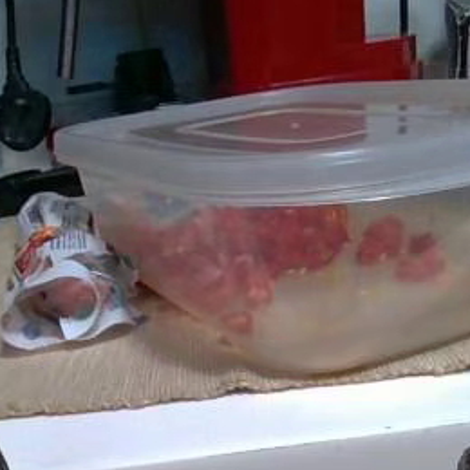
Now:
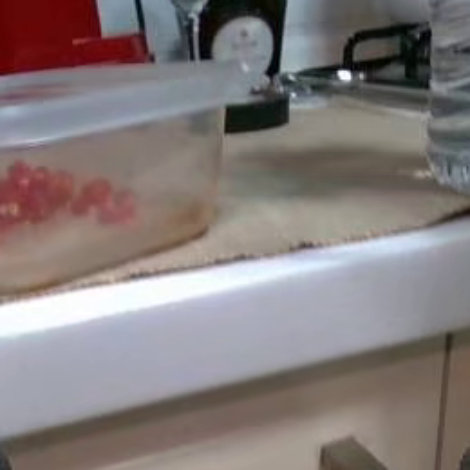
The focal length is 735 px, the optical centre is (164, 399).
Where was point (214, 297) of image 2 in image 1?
out of view
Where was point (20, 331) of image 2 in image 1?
[327, 438]
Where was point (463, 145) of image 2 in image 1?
out of view
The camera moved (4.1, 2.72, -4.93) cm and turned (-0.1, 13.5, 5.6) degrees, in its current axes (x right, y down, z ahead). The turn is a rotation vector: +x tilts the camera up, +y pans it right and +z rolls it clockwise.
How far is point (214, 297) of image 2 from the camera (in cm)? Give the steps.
In image 1: out of view, so can't triangulate
Depth ≈ 23.3 cm
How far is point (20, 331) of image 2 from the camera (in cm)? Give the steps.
In image 1: (327, 438)
Lens distortion: small
Without the rotation = (327, 438) rotated by (0.1, -13.5, -5.6) degrees = (154, 428)
Disparity in x = 154 − 20 = 134 px
Pixels from centre = 154 − 164 = -10 px
Depth = (focal length × move right − pixels from centre × move ahead) / disparity = (735 × 4.1 − (-10) × (-4.93)) / 134 = (3013.5 − 49.3) / 134 = 2964.2 / 134 = 22.1 cm
